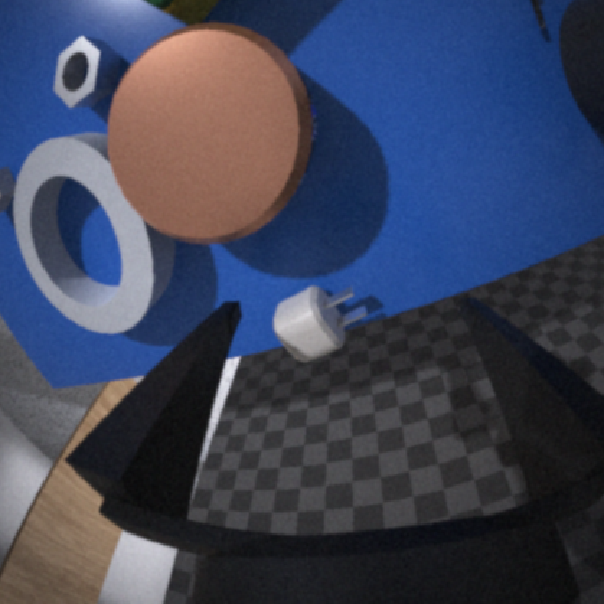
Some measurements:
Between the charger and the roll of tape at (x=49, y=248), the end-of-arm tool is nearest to the charger.
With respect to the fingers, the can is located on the left.
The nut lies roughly 0.189 meters from the fingertips.
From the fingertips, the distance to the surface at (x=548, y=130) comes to 0.133 meters.
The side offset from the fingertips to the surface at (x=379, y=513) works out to 0.050 meters to the right.
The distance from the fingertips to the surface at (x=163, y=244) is 0.096 meters.
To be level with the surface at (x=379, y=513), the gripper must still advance 0.015 meters.
